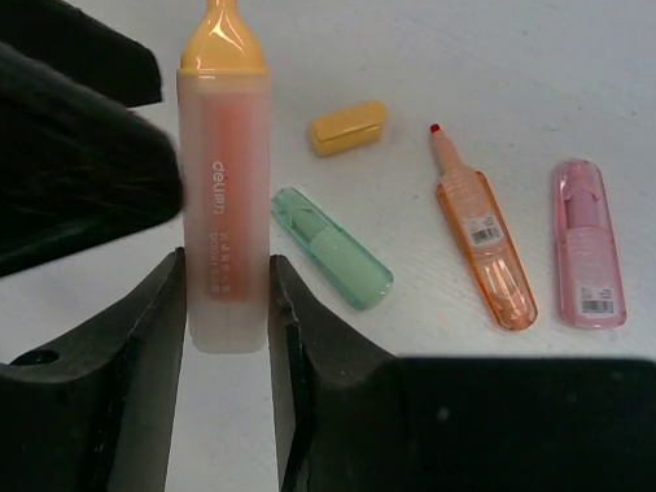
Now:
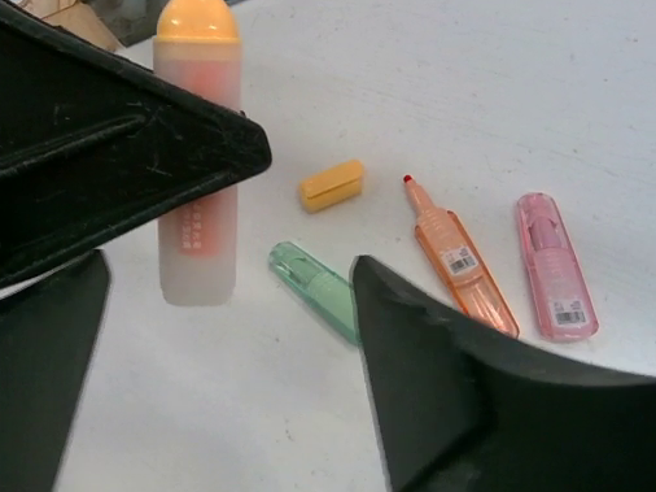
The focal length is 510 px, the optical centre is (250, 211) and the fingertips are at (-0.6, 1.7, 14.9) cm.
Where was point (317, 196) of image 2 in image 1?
[329, 140]
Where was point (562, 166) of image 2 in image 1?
[615, 131]
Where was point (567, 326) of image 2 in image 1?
[592, 315]
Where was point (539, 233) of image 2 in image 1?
[577, 207]
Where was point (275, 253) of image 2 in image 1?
[277, 200]
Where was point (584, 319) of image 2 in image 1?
[612, 310]
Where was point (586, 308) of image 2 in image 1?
[617, 298]
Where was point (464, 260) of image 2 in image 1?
[488, 230]
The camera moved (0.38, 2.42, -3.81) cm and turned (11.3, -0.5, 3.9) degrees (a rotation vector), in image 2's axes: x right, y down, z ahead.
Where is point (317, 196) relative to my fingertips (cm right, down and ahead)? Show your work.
Match in image 1: (329, 140)
Lens distortion: small
With the camera's turn undone = (329, 140) rotated by (-11.3, 0.5, -3.9) degrees = (331, 236)
Parallax in y = 236 - 196 = 40 px
Pixels from centre = 236 - 211 = 25 px
Depth = (focal length * move down - pixels from centre * move ahead) / parallax = (510 * 2.42 - 25 * (-3.81)) / 40 = (1234.2 - (-95.25)) / 40 = 1329.45 / 40 = 33.2 cm
Right of the camera = (x - centre x) * depth / focal length = (317 - 250) * 33.2 / 510 = 4.4 cm
Down from the camera = (y - centre y) * depth / focal length = (196 - 211) * 33.2 / 510 = -1.0 cm
Offset = (right, down, depth) - fingertips = (4.4, -1.0, 33.2) - (-0.6, 1.7, 14.9) = (5.0, -2.7, 18.3) cm
If I closed now, would that point be between the fingertips? no
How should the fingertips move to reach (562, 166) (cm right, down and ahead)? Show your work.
Match in image 1: (615, 131)
Lens distortion: small
With the camera's turn undone = (615, 131) rotated by (-11.3, 0.5, -3.9) degrees = (613, 207)
Parallax in x = 613 - 562 = 51 px
Pixels from centre = 613 - 250 = 363 px
Depth = (focal length * move right - pixels from centre * move ahead) / parallax = (510 * 0.38 - 363 * (-3.81)) / 51 = (193.8 - (-1383.03)) / 51 = 1576.83 / 51 = 30.9 cm
Right of the camera ≈ 19.2 cm
Down from the camera ≈ -2.7 cm
Offset = (right, down, depth) - fingertips = (19.2, -2.7, 30.9) - (-0.6, 1.7, 14.9) = (19.8, -4.4, 16.0) cm
If I closed now, would that point be between the fingertips? no
